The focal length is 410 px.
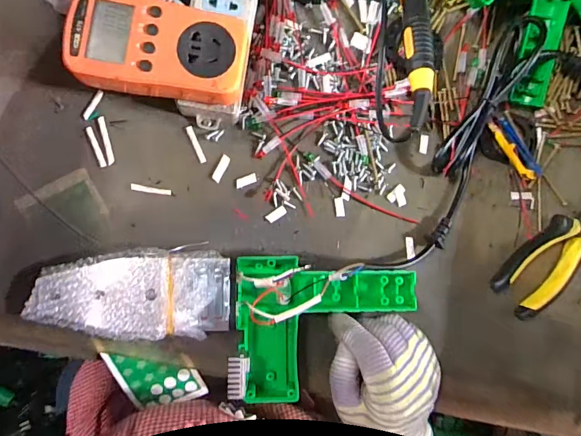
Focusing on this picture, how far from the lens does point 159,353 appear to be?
34.1cm

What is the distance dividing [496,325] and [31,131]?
44.8 centimetres

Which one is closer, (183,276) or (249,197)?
(183,276)

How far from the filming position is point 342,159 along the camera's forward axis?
1.237 feet

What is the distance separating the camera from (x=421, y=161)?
0.39m

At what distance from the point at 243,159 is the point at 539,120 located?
0.29 m

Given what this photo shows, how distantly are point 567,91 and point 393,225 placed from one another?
22.6 centimetres

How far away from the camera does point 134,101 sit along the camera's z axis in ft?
1.16

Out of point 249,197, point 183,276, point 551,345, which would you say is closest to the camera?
point 183,276

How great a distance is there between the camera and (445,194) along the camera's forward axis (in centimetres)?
39.1

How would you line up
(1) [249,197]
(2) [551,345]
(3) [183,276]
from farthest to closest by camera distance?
(2) [551,345]
(1) [249,197]
(3) [183,276]

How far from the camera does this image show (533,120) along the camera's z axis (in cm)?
40.6

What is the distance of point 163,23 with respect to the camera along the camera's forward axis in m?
0.29

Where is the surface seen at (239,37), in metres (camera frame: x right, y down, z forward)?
(-0.038, -0.134, 0.300)

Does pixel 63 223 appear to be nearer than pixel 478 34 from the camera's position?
Yes

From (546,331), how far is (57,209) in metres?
0.46

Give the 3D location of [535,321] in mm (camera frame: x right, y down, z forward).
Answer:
(232, 98, 391)

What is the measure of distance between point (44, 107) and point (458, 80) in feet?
1.24

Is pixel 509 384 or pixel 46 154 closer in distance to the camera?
pixel 46 154

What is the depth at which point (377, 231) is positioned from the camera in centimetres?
38.0

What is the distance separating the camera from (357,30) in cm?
38.4

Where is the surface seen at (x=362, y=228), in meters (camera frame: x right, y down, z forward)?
(0.067, 0.010, 0.377)

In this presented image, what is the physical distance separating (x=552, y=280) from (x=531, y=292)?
0.02 meters
